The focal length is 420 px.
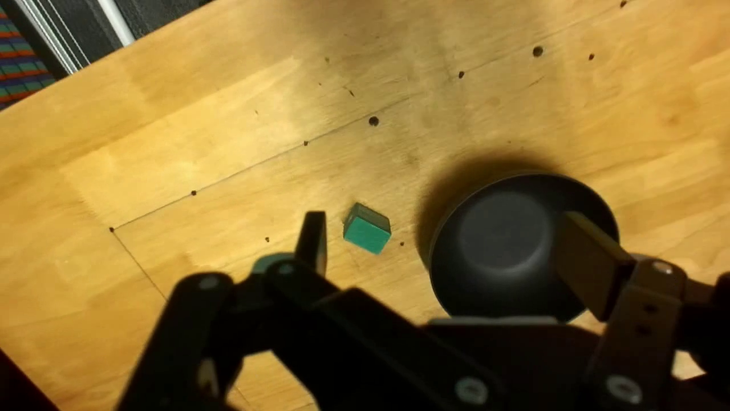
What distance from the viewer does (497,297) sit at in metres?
0.50

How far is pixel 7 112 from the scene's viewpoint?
43.8 centimetres

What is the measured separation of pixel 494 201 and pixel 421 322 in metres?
0.19

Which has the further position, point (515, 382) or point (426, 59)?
point (426, 59)

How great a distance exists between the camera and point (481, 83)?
439 millimetres

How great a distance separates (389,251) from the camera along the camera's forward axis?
505mm

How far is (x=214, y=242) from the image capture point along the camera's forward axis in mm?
498

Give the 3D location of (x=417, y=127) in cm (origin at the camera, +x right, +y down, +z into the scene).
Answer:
(5.5, -8.7, 45.3)

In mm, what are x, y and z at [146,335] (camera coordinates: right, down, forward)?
(-288, 167, 547)

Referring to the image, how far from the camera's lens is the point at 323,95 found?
438mm

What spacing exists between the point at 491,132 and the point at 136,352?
0.53 metres

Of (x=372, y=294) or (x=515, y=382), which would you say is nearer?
(x=515, y=382)

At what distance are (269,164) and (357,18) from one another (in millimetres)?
177

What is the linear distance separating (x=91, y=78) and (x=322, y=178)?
254mm

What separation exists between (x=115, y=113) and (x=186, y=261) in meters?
0.18

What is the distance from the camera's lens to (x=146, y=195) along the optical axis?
473mm

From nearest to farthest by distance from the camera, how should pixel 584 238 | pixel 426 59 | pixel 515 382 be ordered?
pixel 515 382, pixel 584 238, pixel 426 59

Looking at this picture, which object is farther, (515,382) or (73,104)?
(73,104)

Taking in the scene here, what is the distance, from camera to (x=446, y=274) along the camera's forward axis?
18.91 inches

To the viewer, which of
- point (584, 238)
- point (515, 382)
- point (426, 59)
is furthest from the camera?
point (426, 59)

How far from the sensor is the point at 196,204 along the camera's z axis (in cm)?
47.9

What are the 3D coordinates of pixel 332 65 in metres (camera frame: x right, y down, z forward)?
(-0.036, -0.145, 0.428)

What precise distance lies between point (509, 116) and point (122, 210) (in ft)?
1.47
